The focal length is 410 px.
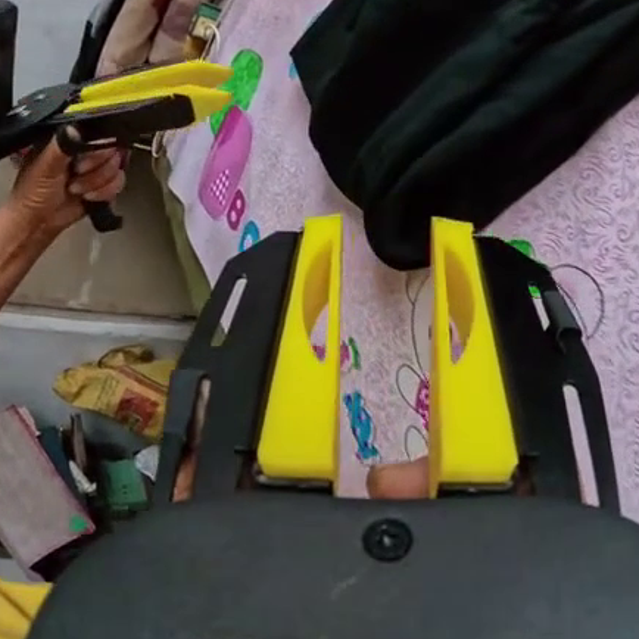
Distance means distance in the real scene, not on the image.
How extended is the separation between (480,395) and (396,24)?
6.86 inches

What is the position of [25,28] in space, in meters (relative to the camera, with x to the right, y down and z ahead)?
(-0.915, -0.768, 0.850)

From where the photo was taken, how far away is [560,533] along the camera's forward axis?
48mm

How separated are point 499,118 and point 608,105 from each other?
0.05m

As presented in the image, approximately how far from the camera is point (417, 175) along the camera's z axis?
159 millimetres

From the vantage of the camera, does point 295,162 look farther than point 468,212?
Yes

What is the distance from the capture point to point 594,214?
13.8 cm

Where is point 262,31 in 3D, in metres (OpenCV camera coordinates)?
(-0.080, -0.339, 0.417)

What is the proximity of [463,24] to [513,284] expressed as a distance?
14.1 centimetres

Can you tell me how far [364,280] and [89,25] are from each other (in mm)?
906

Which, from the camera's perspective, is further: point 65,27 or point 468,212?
point 65,27

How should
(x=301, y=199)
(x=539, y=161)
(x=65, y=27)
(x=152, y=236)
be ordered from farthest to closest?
1. (x=152, y=236)
2. (x=65, y=27)
3. (x=301, y=199)
4. (x=539, y=161)

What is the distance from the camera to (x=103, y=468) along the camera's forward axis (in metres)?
1.88

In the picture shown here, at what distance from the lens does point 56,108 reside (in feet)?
0.73

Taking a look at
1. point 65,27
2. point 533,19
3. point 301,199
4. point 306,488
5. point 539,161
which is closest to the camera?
point 306,488

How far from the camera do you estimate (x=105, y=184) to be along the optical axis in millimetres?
273

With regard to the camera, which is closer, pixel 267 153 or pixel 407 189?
pixel 407 189

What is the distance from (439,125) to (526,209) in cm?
5.6

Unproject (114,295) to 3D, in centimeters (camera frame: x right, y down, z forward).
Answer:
(-89.0, -7.0, 170.0)

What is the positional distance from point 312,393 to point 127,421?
6.450 ft

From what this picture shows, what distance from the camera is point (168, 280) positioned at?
70.40 inches

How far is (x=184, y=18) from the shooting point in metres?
0.64

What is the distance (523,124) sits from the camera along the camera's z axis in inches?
5.38
